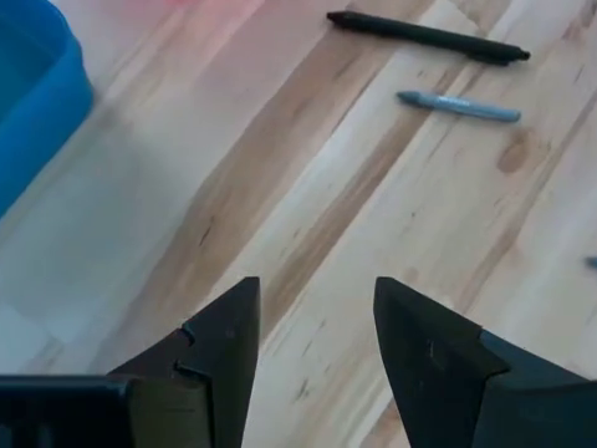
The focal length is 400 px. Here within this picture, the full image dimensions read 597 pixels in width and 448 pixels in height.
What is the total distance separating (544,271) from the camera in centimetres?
28.2

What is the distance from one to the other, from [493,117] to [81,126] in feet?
0.878

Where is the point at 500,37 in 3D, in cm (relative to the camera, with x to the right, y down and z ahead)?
(14.3, -13.2, 28.9)

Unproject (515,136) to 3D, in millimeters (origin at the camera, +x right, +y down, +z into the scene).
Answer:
(152, -61, 285)

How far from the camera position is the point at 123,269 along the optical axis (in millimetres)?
232

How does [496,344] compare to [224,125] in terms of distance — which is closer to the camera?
[496,344]

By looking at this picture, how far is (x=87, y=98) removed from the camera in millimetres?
221

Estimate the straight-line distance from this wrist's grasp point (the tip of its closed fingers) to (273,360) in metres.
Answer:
0.150

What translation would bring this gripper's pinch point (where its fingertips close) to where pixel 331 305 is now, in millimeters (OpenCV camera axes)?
(13, 31, 144)

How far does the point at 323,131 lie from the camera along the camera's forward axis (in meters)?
0.261

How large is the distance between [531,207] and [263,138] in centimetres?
19.2

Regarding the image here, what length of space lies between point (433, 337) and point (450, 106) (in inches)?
9.33

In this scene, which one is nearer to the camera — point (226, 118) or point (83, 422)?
point (83, 422)

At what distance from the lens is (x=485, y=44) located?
0.916ft

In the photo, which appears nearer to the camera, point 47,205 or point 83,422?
point 83,422

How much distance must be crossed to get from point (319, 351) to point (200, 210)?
0.371 feet

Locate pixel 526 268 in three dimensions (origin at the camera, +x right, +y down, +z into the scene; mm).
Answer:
(157, 30, 280)

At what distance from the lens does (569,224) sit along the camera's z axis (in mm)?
288

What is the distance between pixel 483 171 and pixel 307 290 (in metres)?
0.146

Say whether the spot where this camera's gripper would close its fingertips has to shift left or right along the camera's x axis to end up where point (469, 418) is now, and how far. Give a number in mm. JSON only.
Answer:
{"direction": "right", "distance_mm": 20}

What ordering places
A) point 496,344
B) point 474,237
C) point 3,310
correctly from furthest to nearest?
point 474,237
point 3,310
point 496,344

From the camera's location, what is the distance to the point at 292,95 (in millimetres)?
258

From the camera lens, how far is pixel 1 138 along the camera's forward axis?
167 mm

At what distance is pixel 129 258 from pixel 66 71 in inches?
4.12

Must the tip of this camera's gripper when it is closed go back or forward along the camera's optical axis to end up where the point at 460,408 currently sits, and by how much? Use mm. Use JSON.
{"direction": "back", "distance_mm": 43}

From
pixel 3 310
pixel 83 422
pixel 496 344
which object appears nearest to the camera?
pixel 83 422

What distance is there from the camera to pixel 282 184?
0.830ft
